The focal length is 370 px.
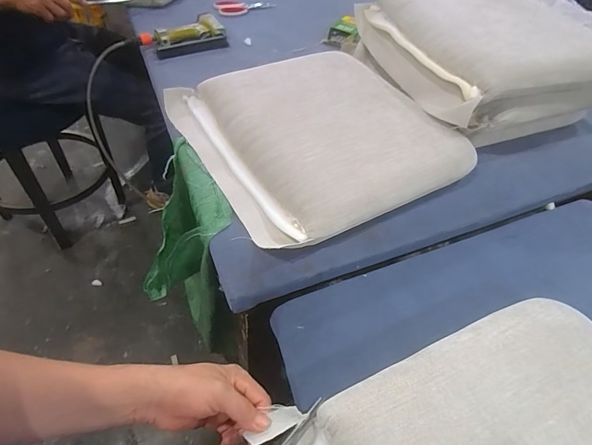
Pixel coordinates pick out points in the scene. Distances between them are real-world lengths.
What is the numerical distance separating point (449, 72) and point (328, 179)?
1.080 feet

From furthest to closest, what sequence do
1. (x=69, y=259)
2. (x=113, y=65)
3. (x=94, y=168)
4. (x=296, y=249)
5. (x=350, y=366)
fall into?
(x=94, y=168)
(x=69, y=259)
(x=113, y=65)
(x=296, y=249)
(x=350, y=366)

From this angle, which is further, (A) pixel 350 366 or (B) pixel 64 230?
(B) pixel 64 230

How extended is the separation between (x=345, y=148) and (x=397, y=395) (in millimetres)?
372

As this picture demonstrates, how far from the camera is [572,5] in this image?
1.752 m

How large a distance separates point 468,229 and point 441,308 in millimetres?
166

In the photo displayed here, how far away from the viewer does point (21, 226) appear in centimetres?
145.1

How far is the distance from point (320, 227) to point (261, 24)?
881 millimetres

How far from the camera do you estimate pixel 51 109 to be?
3.570 ft

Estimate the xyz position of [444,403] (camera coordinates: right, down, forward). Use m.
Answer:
(0.157, 0.189, 0.391)

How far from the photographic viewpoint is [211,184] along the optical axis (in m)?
0.609

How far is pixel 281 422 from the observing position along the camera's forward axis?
1.342 ft

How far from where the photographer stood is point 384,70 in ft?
2.728

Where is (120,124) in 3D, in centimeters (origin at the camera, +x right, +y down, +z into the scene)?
(-87.8, -49.5, 184.3)

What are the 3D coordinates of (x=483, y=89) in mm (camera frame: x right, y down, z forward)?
(319, -226, 611)

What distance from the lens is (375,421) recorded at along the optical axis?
0.378 metres

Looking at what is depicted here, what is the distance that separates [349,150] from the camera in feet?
1.975

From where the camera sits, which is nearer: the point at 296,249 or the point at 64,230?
the point at 296,249

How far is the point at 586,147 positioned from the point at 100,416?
0.986 m

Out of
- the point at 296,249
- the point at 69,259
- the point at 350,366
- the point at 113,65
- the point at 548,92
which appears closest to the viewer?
the point at 350,366

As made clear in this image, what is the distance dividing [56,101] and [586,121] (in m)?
1.367

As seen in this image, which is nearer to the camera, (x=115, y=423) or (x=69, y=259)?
(x=115, y=423)

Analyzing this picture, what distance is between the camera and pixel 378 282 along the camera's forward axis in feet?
1.847
